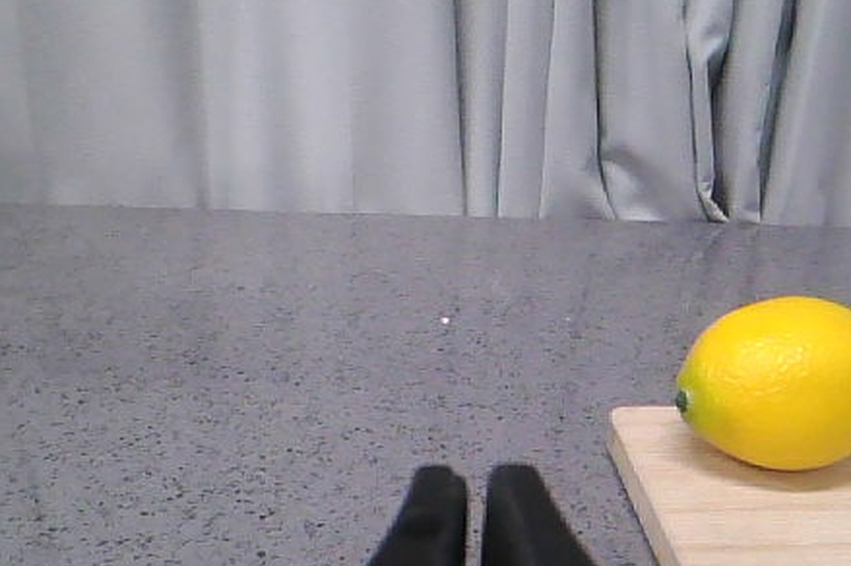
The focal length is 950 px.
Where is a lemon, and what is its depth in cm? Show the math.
Pixel: (789, 382)
Edges: (787, 297), (787, 470)
Apparent size = 470 − 297 = 173 px
Physical size ≈ 6.6 cm
Distance from the camera = focal length × physical size / apparent size = 950 × 6.6 / 173 = 36.2 cm
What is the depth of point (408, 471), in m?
0.405
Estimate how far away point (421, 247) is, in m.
0.673
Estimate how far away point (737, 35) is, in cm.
69.5
